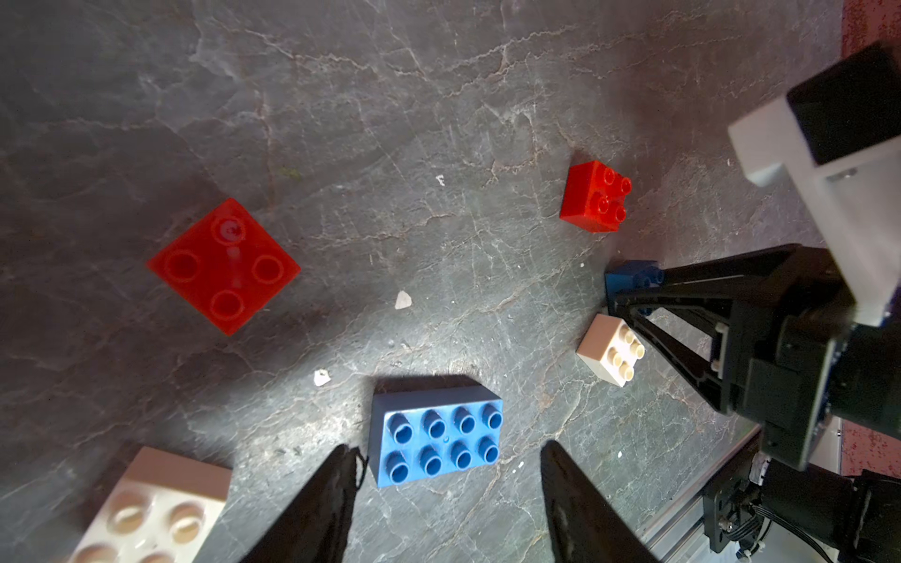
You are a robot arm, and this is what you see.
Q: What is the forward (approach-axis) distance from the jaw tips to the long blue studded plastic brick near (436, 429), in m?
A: roughly 0.039 m
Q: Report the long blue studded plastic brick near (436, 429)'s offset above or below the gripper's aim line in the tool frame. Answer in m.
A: down by 0.035 m
